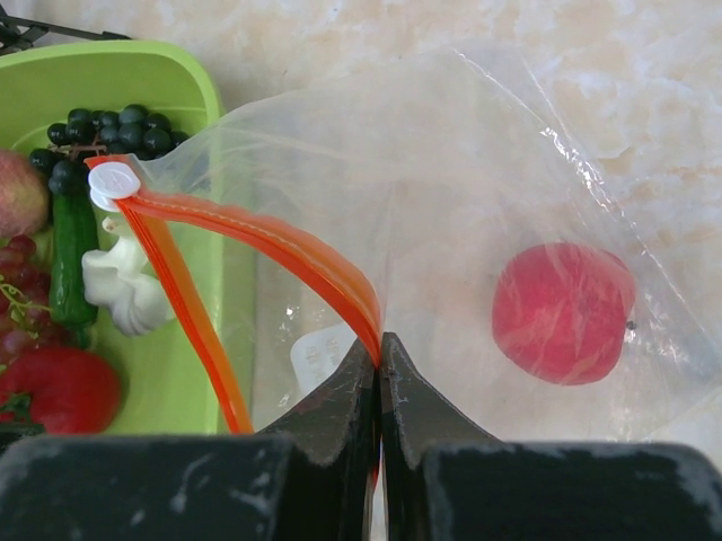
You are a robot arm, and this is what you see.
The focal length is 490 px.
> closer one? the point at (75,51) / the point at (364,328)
point at (364,328)
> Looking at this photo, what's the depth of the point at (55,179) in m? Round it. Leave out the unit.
0.38
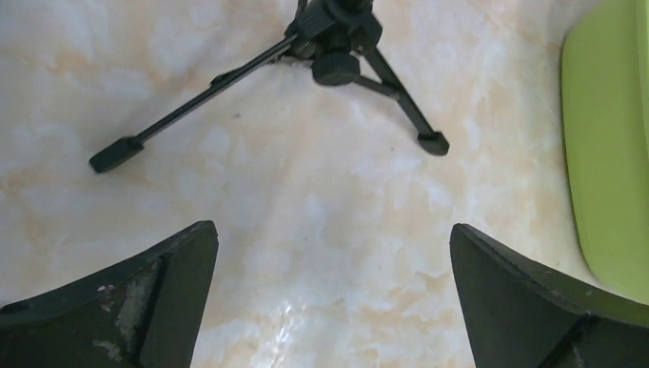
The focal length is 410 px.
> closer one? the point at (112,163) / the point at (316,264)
point at (112,163)
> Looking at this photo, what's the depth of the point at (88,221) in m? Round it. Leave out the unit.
0.18
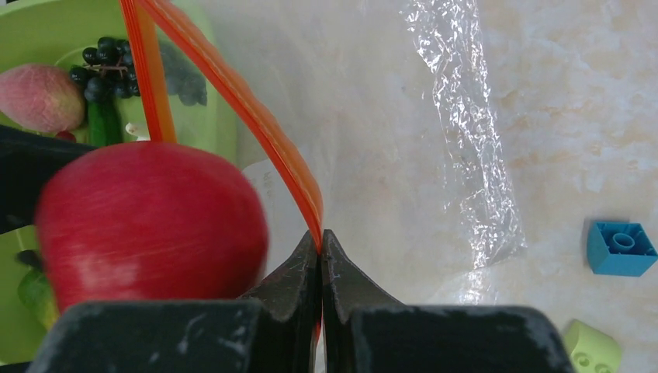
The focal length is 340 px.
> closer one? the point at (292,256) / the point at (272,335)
point at (272,335)
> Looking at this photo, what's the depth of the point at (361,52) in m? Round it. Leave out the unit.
0.32
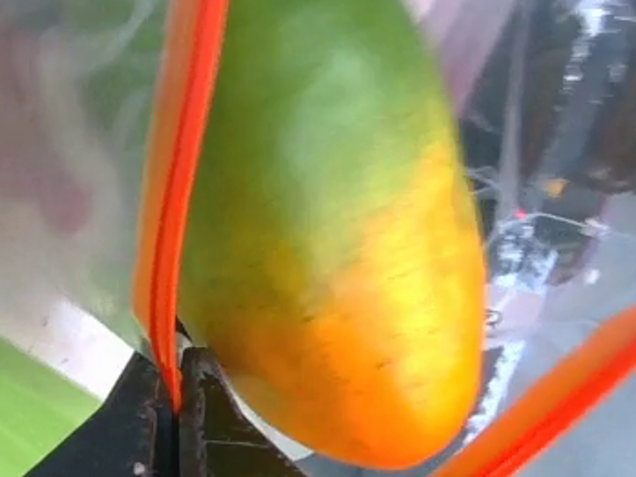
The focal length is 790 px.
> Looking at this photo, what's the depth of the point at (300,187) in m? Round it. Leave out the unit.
0.12
